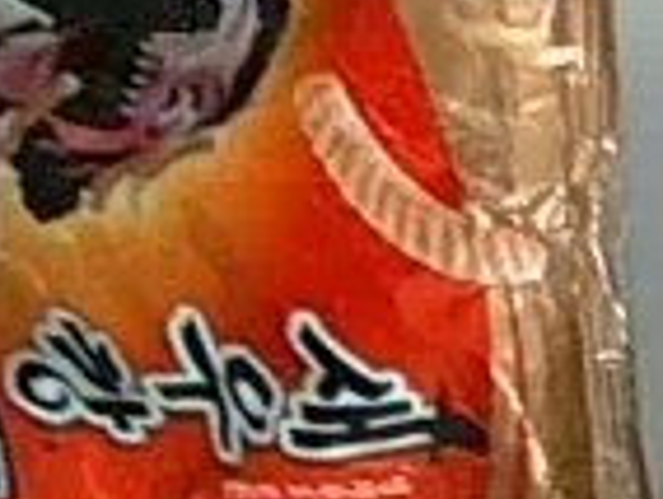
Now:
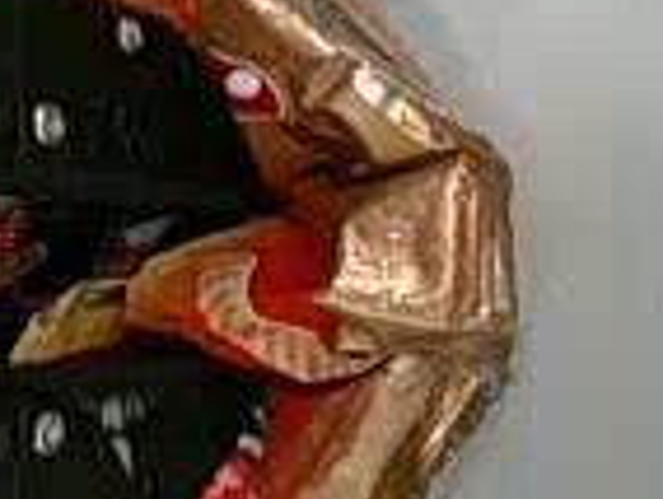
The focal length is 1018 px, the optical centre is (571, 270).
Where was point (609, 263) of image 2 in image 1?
[647, 157]
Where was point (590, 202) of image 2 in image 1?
[629, 113]
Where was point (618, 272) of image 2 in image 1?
[654, 164]
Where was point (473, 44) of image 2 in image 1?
out of view
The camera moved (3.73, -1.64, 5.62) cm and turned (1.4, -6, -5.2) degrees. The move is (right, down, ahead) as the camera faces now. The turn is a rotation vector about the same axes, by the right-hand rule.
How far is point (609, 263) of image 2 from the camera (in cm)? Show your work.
Same point in image 1: (647, 157)
Lens distortion: small
With the camera's turn undone = (647, 157) rotated by (-1.4, 6, 5.2) degrees = (764, 193)
Parallax in x = 764 - 609 = 155 px
Pixels from centre = 764 - 571 = 193 px
Depth = (focal length × move right - pixels from centre × move ahead) / parallax = (1018 × 3.73 - 193 × 5.62) / 155 = (3797.14 - 1084.66) / 155 = 2712.48 / 155 = 17.5 cm
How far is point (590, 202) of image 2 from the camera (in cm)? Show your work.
Same point in image 1: (629, 113)
Lens distortion: small
With the camera's turn undone = (629, 113) rotated by (-1.4, 6, 5.2) degrees = (750, 147)
Parallax in x = 750 - 590 = 160 px
Pixels from centre = 750 - 571 = 179 px
Depth = (focal length × move right - pixels from centre × move ahead) / parallax = (1018 × 3.73 - 179 × 5.62) / 160 = (3797.14 - 1005.98) / 160 = 2791.16 / 160 = 17.4 cm
